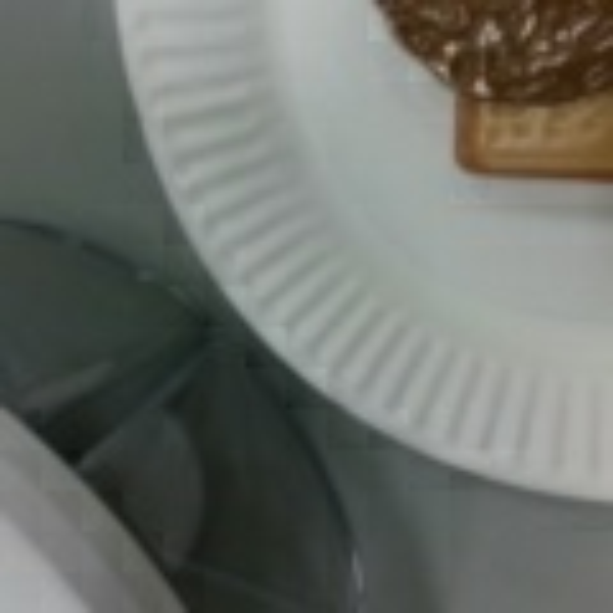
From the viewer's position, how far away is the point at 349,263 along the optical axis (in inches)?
8.40

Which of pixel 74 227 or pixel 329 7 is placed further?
pixel 74 227

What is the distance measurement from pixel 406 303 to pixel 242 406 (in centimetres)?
7.6

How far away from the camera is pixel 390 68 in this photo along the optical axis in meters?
0.198

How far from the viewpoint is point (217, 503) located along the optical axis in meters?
0.274

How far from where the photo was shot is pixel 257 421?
0.847 feet

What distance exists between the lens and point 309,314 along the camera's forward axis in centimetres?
21.6

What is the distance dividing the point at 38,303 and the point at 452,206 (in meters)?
0.157

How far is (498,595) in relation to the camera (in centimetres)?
24.7

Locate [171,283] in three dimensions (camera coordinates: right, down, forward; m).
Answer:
(-0.053, -0.016, 0.254)

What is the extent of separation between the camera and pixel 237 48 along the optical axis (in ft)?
0.664

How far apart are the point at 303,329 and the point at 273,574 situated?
0.106m

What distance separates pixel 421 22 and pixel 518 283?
0.069 meters

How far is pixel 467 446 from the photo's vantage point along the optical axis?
20.6 centimetres

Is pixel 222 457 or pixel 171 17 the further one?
pixel 222 457

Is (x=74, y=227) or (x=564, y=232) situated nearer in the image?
(x=564, y=232)

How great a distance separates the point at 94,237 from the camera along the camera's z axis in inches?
10.21

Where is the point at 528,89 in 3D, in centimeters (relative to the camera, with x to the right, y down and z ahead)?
(4.1, -5.1, 16.4)

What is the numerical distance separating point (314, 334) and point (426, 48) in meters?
0.082

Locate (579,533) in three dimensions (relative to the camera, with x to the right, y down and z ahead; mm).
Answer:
(73, 60, 230)

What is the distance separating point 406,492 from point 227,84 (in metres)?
0.135
